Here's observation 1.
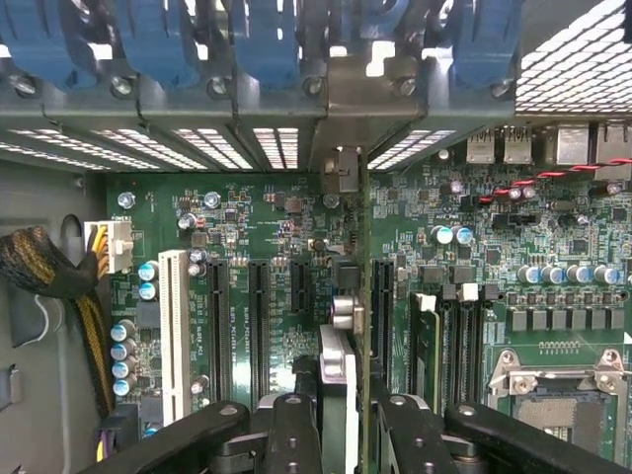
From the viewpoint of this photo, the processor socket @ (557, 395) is 203 millimetres away.
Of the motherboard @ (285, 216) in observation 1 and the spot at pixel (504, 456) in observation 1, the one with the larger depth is the motherboard @ (285, 216) in observation 1.
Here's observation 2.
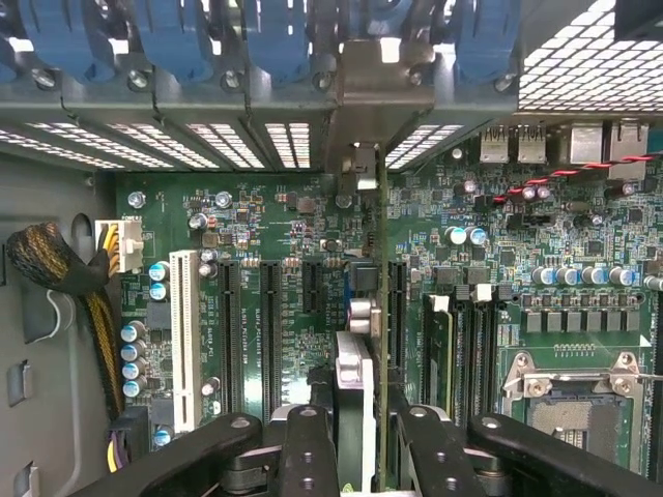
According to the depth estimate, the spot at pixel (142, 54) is 89 millimetres from the camera.
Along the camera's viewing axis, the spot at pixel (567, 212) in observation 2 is 206 millimetres out.
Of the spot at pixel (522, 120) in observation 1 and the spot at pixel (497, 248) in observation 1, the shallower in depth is the spot at pixel (522, 120) in observation 1.
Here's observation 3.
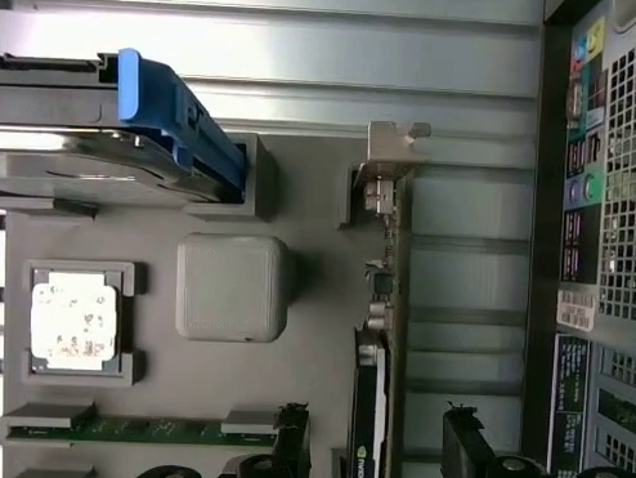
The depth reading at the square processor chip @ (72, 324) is 263 millimetres.
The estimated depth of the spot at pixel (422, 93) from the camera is 280 millimetres.
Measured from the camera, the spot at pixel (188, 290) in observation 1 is 191 millimetres away.
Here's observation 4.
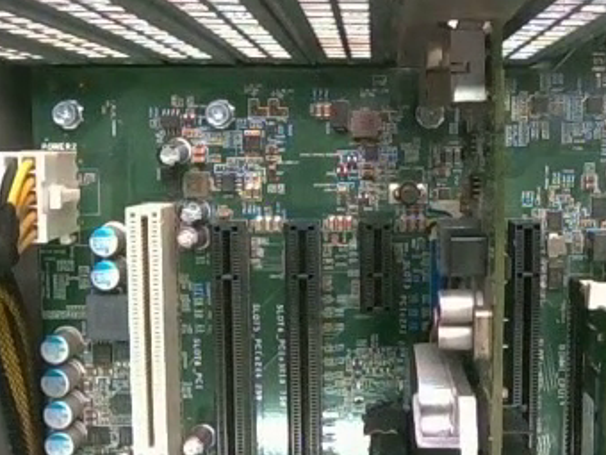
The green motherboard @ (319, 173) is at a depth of 199 millimetres.
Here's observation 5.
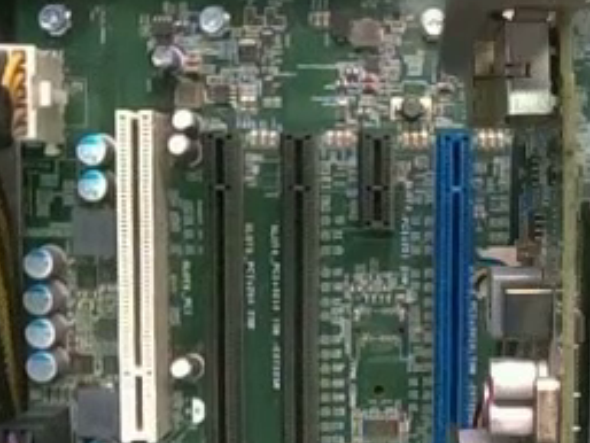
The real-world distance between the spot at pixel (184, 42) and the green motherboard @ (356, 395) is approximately 106 millimetres.
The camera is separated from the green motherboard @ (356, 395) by 247 millimetres.
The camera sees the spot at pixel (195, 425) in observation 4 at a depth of 209 millimetres.
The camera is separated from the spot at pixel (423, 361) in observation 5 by 245 millimetres.
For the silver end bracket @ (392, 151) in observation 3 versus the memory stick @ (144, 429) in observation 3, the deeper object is the memory stick.
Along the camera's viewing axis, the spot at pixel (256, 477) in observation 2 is 94 millimetres out.
